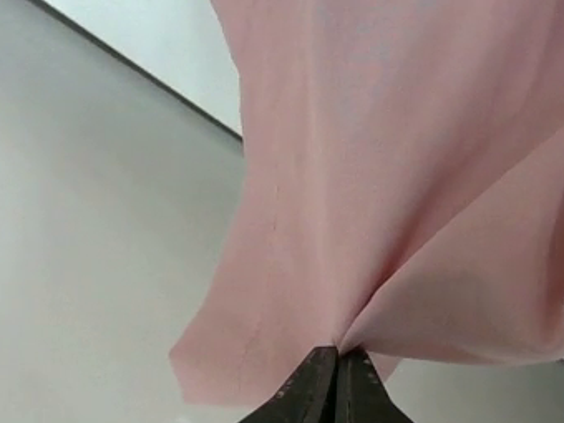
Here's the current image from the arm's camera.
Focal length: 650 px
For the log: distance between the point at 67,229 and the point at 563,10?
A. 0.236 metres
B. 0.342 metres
A.
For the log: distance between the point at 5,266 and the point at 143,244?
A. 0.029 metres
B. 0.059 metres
B.
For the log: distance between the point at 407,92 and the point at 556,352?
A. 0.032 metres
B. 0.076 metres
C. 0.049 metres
B.
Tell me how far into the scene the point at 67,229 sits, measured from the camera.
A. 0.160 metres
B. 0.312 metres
B.
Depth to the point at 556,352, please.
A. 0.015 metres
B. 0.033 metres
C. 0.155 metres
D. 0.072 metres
C.
